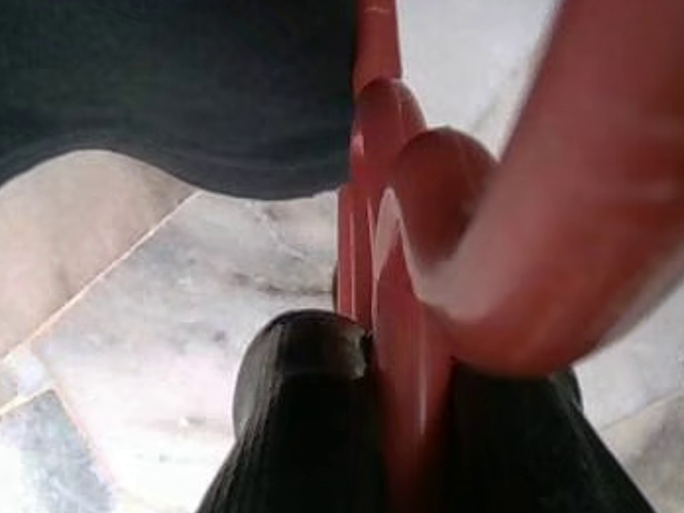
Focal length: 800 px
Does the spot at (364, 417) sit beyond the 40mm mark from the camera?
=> yes
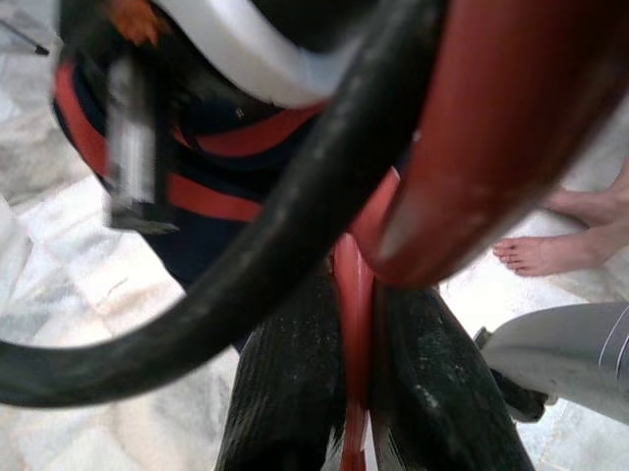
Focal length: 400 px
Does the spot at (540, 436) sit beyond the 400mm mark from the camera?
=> yes
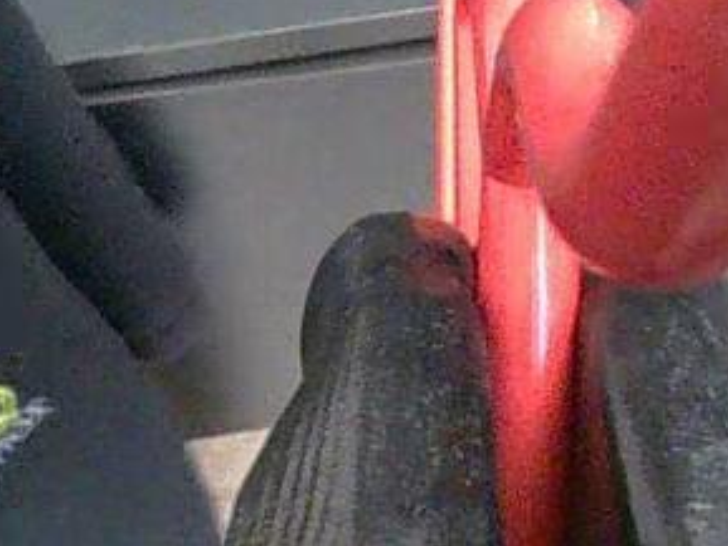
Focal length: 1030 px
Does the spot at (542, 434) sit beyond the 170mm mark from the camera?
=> no
